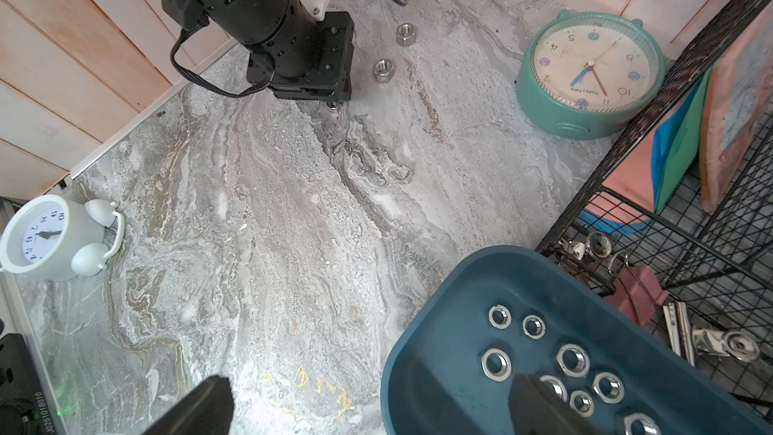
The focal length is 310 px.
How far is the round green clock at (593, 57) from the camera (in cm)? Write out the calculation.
Physical size ≈ 12.8 cm
Endpoints: (579, 139), (602, 13)
Size in pixels = √((602 − 579)² + (139 − 13)²) = 128 px
Depth = focal length × physical size ÷ size in pixels = 310 × 12.8 ÷ 128 = 31.0 cm
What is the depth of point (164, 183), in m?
0.381
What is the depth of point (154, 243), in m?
0.355
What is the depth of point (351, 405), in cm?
27.3
